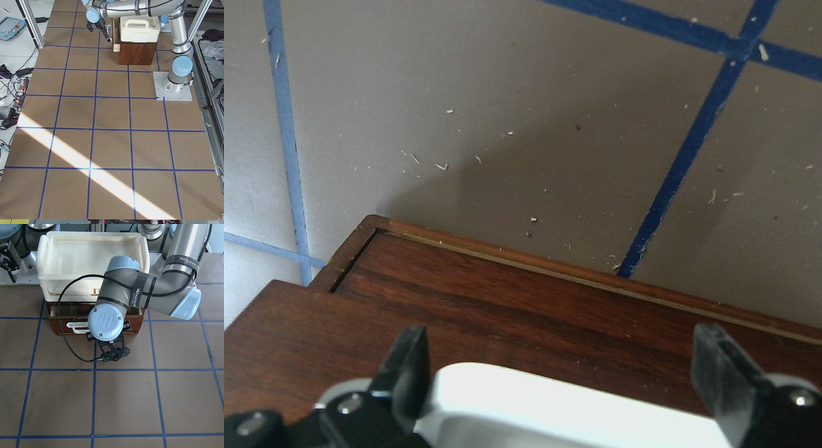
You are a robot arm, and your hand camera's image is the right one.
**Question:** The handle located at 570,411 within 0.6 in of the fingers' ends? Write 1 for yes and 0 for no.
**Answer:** 0

